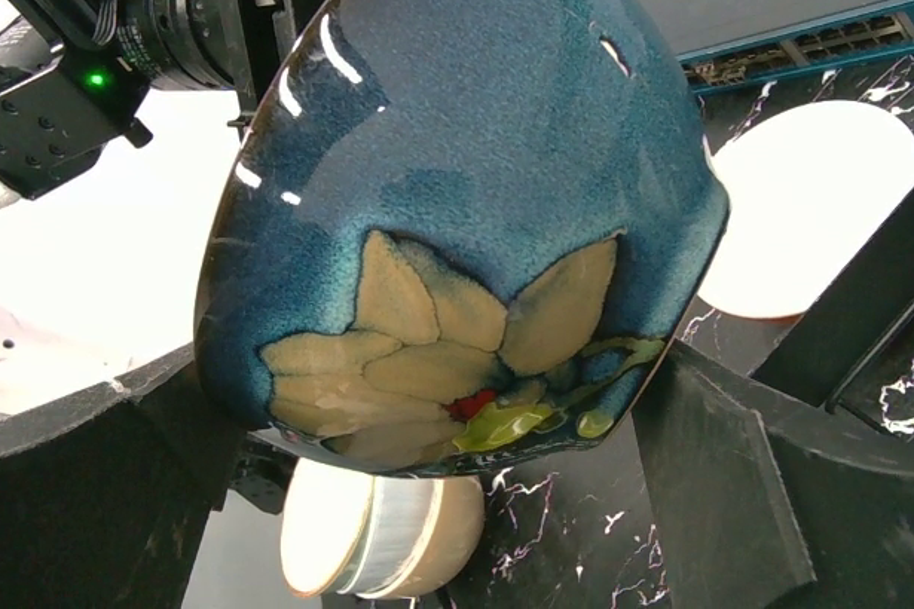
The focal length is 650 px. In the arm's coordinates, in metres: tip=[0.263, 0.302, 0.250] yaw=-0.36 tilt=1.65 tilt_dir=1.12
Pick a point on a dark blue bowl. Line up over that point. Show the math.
Dark blue bowl: pixel (468, 226)
Going straight down, the gripper lands at: (880, 580)
Error right in the picture ≈ 0.046 m (measured parallel to the ground, though from here the point appears left of the landing spot)
Error up in the picture ≈ -0.028 m (measured parallel to the ground, though from here the point appears above the landing spot)
Picture right, in the arm's axes = (cos(yaw), sin(yaw)) = (cos(-0.36), sin(-0.36)) = (0.936, -0.352)
Picture up, in the arm's axes = (-sin(yaw), cos(yaw)) = (0.352, 0.936)
Move = error right × picture right + error up × picture up = 0.046 × (0.936, -0.352) + (-0.028) × (0.352, 0.936) = (0.033, -0.042) m
Goal = tip + move = (0.263, 0.302) + (0.033, -0.042) = (0.296, 0.260) m
Length of the move = √(0.033² + (-0.042)²) = 0.053 m
Lined up before the move (within 0.02 m)? 0.053 ≥ 0.02, so no
